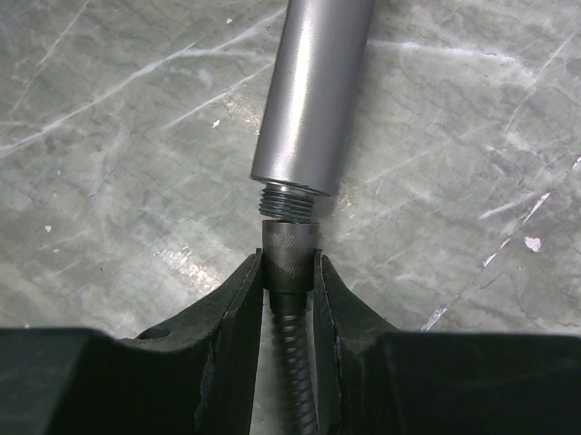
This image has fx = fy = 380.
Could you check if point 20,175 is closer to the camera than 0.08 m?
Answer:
no
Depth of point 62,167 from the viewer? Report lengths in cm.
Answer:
Maybe 17.8 cm.
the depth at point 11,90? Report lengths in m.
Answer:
I'd say 0.186 m.
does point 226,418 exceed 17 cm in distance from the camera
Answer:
no
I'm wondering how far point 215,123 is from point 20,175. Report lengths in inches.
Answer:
That's roughly 3.8 in.
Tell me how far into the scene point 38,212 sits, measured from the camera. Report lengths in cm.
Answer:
It's roughly 17.7 cm from the lens.
